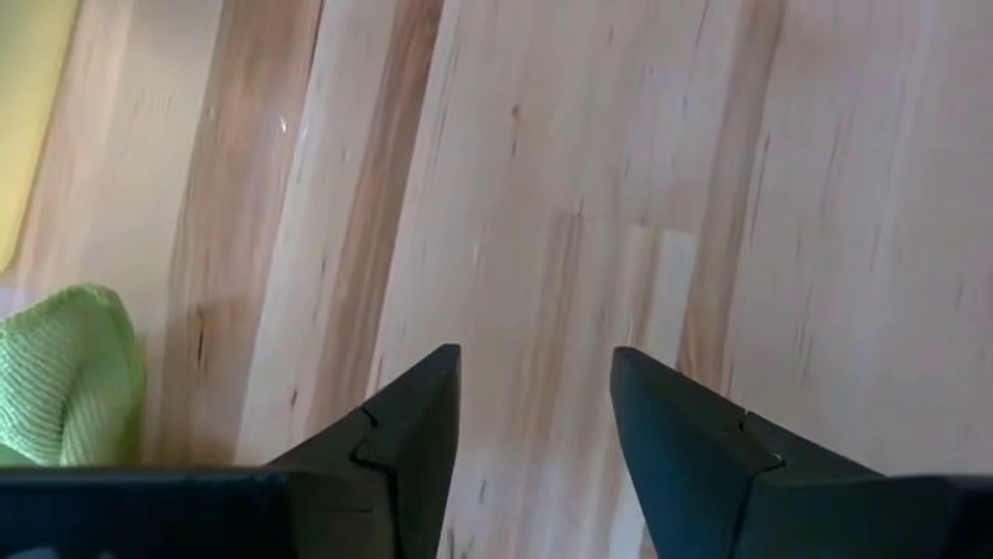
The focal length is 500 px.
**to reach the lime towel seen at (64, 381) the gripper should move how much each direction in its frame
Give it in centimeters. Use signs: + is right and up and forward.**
-14.8, -2.7, 4.0

